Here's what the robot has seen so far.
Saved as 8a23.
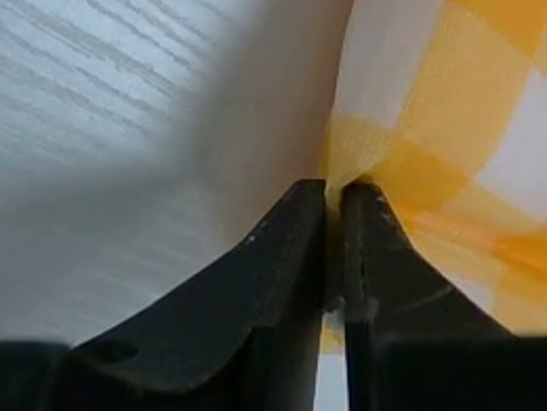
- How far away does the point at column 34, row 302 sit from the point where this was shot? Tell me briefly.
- Around 14.8 centimetres.
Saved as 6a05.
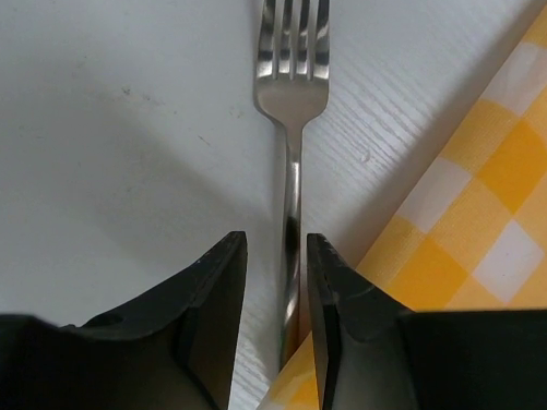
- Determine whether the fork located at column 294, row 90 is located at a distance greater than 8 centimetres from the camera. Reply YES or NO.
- YES
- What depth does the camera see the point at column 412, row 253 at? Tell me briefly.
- Maybe 14.5 centimetres.
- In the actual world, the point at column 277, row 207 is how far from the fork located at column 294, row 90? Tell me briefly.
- The distance is about 4.3 centimetres.
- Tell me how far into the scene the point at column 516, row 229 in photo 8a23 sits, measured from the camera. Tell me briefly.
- Looks like 17.2 centimetres.
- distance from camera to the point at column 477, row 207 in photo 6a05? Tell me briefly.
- It's 14.5 centimetres away.
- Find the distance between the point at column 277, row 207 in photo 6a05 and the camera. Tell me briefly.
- Roughly 16.1 centimetres.
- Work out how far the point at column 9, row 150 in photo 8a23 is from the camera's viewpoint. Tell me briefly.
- It's roughly 14.1 centimetres from the lens.
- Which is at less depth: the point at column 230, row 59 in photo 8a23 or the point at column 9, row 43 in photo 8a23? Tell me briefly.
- The point at column 9, row 43 in photo 8a23 is closer to the camera.
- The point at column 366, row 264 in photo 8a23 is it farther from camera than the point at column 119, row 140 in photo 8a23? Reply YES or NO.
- NO
